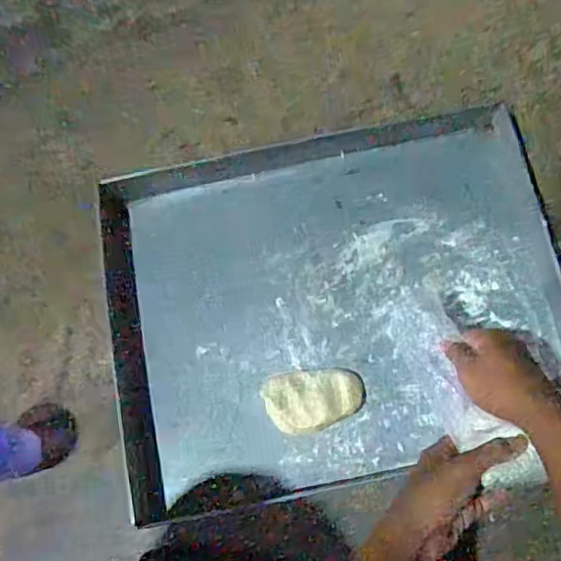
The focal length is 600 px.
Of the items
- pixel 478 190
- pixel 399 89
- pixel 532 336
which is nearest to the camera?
pixel 532 336

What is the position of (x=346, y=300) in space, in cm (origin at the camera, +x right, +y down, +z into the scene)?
(7.7, 2.4, 69.9)

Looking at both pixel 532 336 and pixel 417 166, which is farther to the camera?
pixel 417 166

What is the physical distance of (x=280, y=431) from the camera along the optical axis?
2.126ft

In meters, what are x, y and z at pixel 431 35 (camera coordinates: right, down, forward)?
(0.198, -0.317, 0.799)

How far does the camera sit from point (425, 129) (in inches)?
29.38

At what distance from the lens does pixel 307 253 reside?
72.5 centimetres

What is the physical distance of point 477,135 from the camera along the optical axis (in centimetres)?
72.2

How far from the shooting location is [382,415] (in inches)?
25.50

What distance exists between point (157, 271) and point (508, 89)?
1.619 ft

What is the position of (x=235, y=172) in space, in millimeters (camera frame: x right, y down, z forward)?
(-55, -132, 774)

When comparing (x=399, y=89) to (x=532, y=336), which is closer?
(x=532, y=336)

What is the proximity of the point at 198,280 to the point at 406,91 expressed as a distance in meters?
0.363

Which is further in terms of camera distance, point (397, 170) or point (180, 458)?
point (397, 170)

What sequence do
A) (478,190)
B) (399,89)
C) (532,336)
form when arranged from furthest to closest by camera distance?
(399,89)
(478,190)
(532,336)

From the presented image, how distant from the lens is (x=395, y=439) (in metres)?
0.635

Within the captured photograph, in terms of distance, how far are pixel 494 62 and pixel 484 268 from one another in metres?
0.285

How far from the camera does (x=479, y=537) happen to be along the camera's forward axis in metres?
0.416

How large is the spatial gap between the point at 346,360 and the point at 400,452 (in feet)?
0.390

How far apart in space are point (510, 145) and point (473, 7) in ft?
0.692

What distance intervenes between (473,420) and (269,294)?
0.287 metres

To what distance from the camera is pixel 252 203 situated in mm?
752

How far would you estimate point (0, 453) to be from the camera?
0.675 metres
